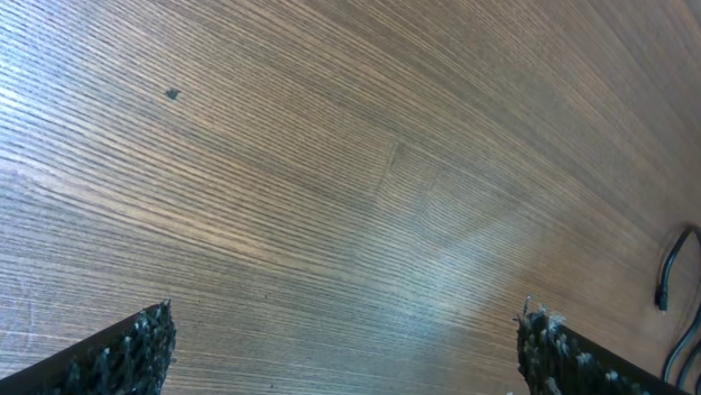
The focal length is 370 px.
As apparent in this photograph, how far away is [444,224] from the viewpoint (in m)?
0.255

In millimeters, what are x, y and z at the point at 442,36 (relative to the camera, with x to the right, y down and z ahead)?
(61, -106, 239)

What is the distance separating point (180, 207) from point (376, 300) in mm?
131

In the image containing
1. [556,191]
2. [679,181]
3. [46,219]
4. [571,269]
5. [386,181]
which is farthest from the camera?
[679,181]

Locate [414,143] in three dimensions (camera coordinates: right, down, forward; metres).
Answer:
(0.042, -0.035, 0.237)

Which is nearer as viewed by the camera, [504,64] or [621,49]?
[504,64]

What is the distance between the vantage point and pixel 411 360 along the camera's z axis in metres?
0.253

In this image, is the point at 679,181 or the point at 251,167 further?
the point at 679,181

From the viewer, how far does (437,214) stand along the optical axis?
252 millimetres

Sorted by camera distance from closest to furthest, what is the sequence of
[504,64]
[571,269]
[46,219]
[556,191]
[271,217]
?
[46,219]
[271,217]
[504,64]
[556,191]
[571,269]

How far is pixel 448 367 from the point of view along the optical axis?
0.271 meters

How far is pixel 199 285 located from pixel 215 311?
0.017 m

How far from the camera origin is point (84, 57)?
156 millimetres

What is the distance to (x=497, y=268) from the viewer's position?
0.284 m

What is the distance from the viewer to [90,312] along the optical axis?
0.542 ft

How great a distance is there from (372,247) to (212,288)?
0.097 m

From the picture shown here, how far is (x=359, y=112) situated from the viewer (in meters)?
0.217

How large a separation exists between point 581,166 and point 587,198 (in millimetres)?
31

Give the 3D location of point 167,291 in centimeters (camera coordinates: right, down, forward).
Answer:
(-9.0, 4.6, 17.9)

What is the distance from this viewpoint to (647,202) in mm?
378

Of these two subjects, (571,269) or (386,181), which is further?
(571,269)

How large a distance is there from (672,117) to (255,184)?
44.5 cm

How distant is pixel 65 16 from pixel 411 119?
18.0 cm
